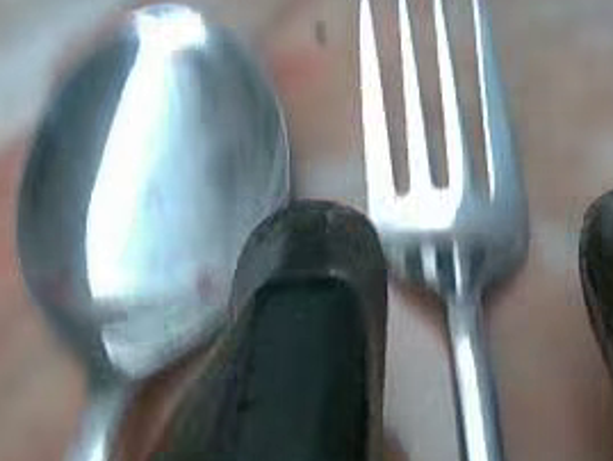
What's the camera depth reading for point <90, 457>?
0.106m

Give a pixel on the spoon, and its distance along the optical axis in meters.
<151, 176>, 0.120m

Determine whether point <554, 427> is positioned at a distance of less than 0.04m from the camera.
No

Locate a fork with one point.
<418, 112>

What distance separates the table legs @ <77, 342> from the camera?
No table legs in view

